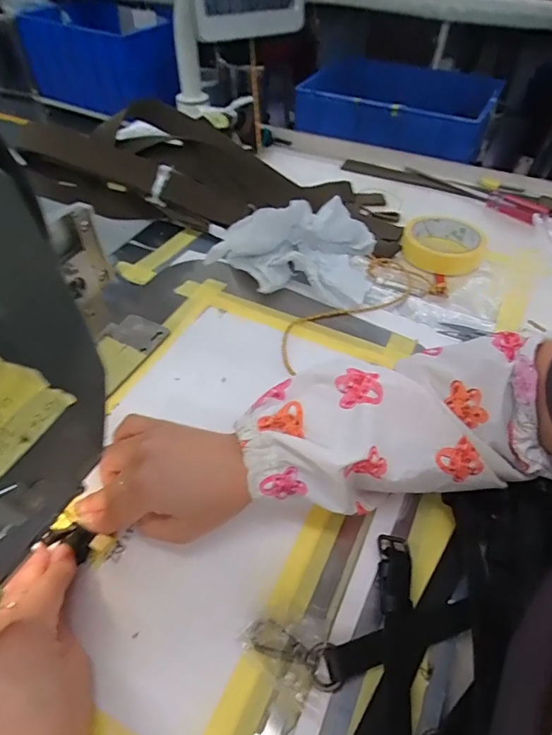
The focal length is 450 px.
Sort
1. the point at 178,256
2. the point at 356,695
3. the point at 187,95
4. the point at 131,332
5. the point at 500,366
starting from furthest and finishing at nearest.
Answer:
the point at 187,95 > the point at 178,256 > the point at 131,332 > the point at 500,366 > the point at 356,695

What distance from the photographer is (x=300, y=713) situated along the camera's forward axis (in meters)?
0.24

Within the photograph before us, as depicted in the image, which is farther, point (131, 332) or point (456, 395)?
point (131, 332)

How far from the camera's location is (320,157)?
0.74 metres

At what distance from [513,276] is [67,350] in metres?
0.52

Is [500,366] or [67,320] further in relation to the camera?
[500,366]

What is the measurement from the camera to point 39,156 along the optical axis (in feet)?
1.82

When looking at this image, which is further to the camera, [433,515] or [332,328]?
[332,328]

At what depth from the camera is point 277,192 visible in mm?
624

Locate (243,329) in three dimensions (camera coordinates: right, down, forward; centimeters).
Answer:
(-3.3, -3.8, 44.6)

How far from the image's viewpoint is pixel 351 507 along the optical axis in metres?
0.28

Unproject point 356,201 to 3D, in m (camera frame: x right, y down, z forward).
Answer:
(0.112, -0.230, 0.617)

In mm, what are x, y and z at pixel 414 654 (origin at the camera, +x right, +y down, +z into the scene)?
(81, 167, 261)

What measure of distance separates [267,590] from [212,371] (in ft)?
0.63

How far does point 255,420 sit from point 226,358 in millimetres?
140

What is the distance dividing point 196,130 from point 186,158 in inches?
1.50

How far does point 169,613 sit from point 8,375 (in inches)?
7.93

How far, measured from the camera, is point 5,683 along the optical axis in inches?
8.03

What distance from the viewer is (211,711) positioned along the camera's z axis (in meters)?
0.25

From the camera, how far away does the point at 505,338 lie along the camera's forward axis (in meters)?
0.30

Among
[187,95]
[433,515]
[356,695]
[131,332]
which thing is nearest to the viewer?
[356,695]

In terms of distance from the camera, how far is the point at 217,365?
0.41 metres

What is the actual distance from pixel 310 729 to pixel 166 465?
162mm
